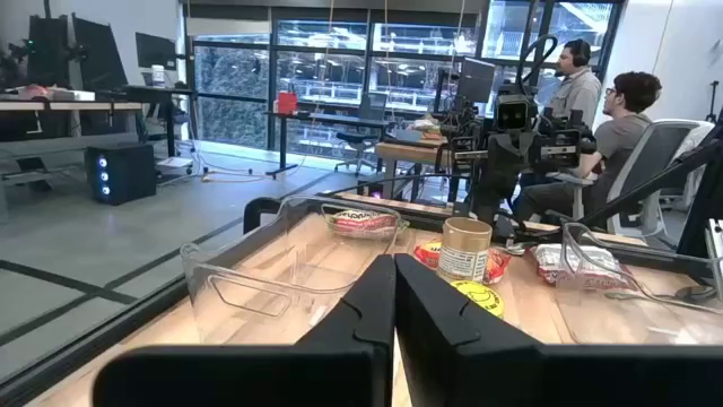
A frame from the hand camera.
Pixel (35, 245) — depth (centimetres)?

237.7 cm

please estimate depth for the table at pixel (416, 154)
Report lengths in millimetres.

2118 mm

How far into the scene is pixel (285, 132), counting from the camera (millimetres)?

4744 mm

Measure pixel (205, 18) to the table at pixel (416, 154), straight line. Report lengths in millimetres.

4376 mm

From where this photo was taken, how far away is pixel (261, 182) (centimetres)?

424.7 cm

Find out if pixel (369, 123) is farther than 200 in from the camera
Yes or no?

No

